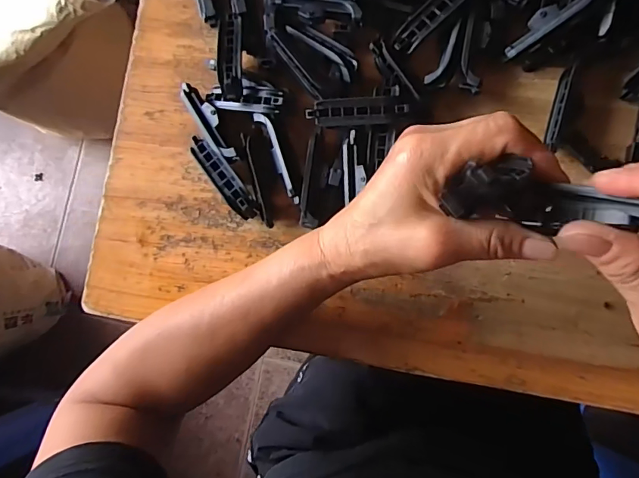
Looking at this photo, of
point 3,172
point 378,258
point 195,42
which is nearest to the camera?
point 378,258

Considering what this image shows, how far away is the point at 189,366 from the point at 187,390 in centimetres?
2.4

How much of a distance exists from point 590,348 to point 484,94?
0.192 metres

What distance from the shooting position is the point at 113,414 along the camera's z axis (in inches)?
10.91

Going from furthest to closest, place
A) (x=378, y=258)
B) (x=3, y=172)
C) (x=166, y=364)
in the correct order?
(x=3, y=172) → (x=166, y=364) → (x=378, y=258)

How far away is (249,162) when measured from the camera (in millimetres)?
324

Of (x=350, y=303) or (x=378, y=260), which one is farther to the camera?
(x=350, y=303)

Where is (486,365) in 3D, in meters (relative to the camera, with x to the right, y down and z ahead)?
(0.115, 0.087, 0.304)

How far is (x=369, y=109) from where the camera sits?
0.310m

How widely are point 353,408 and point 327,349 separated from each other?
10.4cm

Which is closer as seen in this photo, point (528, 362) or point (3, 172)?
point (528, 362)

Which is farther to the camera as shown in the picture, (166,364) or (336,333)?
(336,333)

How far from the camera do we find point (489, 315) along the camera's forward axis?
0.308m

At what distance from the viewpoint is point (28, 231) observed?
3.781 feet

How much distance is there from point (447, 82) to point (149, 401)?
29.8cm

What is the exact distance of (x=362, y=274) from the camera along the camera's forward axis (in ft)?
0.775

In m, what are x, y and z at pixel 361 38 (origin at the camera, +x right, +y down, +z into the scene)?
(0.031, -0.149, 0.328)

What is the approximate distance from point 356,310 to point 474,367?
0.090 metres

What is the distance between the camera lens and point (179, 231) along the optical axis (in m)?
0.342

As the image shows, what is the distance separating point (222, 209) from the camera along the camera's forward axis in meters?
0.339

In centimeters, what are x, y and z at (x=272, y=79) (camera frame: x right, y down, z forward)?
(-3.5, -12.1, 33.4)

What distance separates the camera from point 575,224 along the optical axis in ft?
0.605

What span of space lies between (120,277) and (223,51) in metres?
0.190
